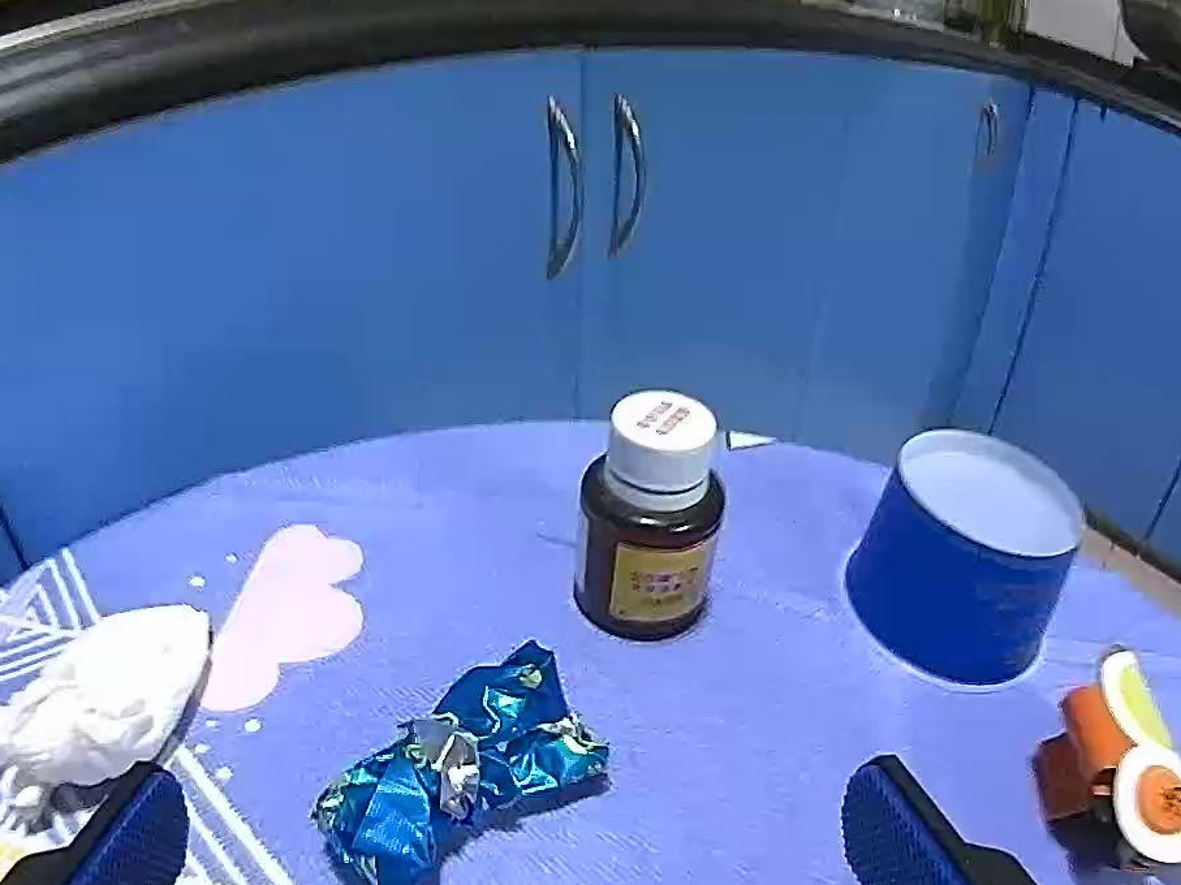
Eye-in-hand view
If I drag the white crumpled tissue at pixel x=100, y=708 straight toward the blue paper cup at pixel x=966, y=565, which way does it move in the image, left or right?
right
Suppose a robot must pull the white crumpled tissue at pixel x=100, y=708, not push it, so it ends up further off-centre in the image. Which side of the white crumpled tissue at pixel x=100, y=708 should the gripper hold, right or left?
left
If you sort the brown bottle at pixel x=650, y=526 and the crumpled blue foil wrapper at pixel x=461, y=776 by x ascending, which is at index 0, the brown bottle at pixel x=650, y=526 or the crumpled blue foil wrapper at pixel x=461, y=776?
the crumpled blue foil wrapper
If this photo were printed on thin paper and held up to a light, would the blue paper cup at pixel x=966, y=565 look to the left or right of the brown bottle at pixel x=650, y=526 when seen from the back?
left
